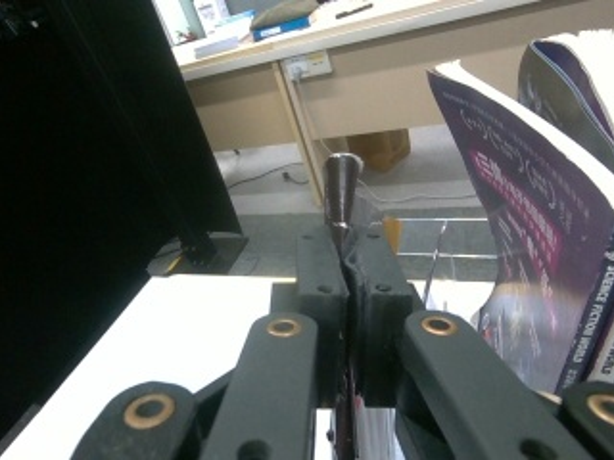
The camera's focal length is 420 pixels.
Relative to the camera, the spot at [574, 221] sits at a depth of 0.15 metres.
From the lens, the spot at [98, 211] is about 1.47 metres away.
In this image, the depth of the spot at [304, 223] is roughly 1.86 metres.
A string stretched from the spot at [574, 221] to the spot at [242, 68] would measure 1.64 metres.
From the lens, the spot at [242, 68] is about 1.62 metres away.
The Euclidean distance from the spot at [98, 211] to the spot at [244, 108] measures 0.71 metres.
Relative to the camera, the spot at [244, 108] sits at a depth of 1.75 metres.
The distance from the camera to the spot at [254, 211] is 2.06 metres.
